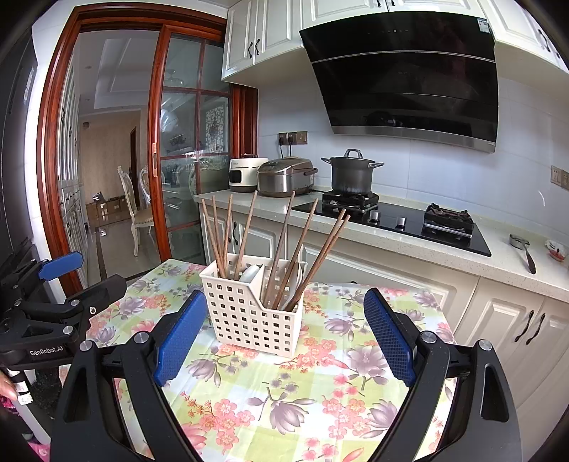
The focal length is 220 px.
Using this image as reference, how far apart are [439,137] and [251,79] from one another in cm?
126.5

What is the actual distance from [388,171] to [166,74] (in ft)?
5.21

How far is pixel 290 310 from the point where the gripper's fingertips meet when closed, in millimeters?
214

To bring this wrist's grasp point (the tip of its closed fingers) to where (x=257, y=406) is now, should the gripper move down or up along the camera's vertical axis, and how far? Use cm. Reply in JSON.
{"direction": "down", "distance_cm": 20.4}

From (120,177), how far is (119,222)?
2446 millimetres

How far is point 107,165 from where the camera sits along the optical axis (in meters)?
3.96

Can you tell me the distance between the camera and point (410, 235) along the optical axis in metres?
0.63

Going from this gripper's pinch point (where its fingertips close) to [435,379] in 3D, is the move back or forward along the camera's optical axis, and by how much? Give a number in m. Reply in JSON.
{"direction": "back", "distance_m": 0.077}

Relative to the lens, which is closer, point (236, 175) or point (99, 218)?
point (236, 175)

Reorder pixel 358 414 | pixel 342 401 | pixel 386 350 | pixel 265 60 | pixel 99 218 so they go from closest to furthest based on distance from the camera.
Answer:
pixel 386 350, pixel 358 414, pixel 342 401, pixel 265 60, pixel 99 218

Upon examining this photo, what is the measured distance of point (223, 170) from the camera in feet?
5.53

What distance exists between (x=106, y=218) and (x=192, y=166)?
14.387 feet

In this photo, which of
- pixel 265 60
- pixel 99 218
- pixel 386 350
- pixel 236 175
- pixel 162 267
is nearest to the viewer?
pixel 386 350

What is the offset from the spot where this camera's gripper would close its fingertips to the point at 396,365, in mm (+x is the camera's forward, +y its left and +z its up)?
(-53, -48, -22)

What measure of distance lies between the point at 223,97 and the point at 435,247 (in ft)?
5.67

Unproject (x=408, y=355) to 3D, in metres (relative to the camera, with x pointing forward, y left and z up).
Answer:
(0.070, -0.051, -0.050)

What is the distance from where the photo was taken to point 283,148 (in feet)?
4.97

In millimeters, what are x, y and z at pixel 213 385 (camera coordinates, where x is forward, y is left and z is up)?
(265, 111, -230)

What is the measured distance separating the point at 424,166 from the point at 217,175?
57.30 inches

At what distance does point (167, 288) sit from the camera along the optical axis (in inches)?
20.09

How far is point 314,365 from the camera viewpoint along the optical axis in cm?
31.4

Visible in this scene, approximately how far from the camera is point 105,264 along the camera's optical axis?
2.05 m

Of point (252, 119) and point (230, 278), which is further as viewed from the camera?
point (252, 119)

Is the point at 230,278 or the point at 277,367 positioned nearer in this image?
the point at 277,367

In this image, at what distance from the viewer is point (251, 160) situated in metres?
1.31

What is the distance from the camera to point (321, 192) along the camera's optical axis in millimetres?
1316

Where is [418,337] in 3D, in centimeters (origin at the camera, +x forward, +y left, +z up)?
(7.5, -5.8, -4.5)
